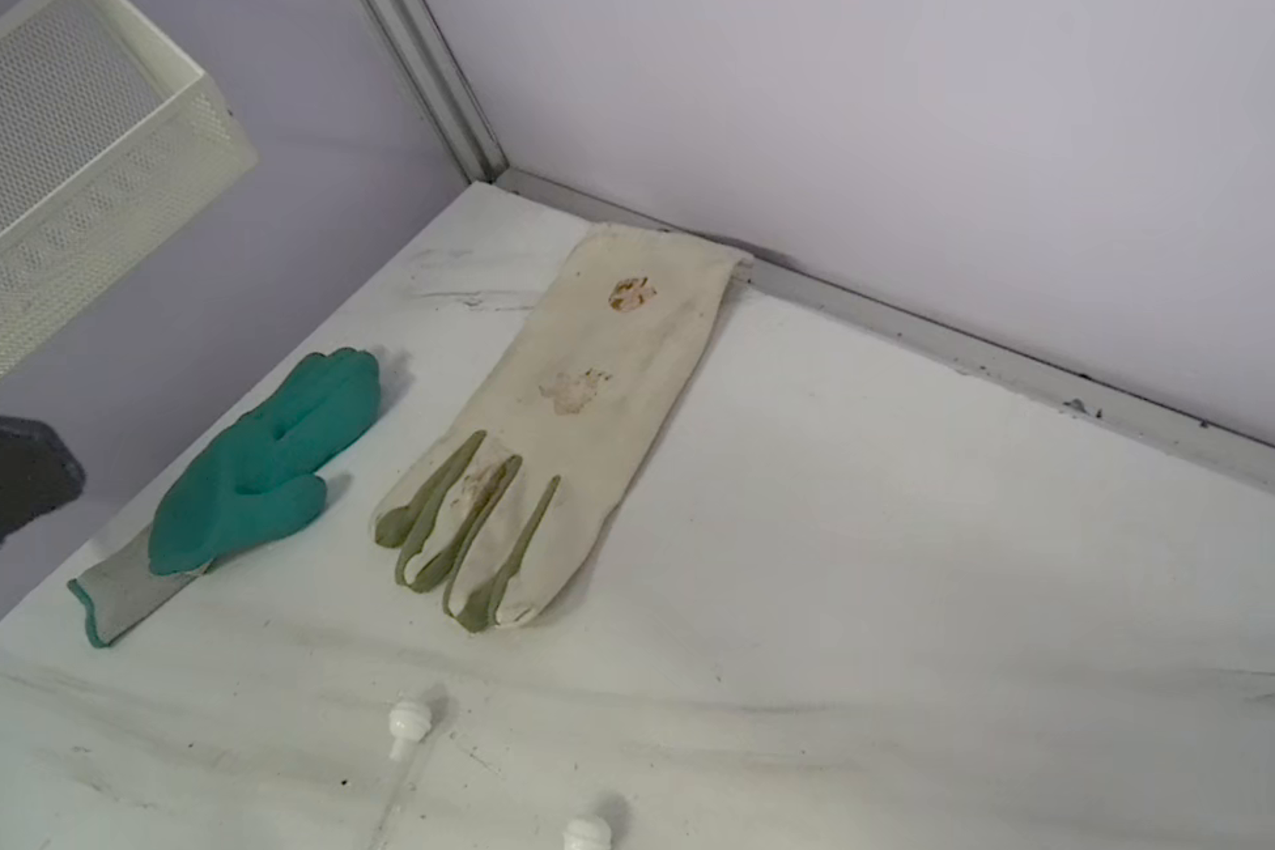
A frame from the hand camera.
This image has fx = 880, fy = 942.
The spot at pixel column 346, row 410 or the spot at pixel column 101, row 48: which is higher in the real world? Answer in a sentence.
The spot at pixel column 101, row 48 is higher.
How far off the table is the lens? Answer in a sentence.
The camera is at 31.6cm.
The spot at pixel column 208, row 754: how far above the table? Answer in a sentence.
Its height is 0.0cm.
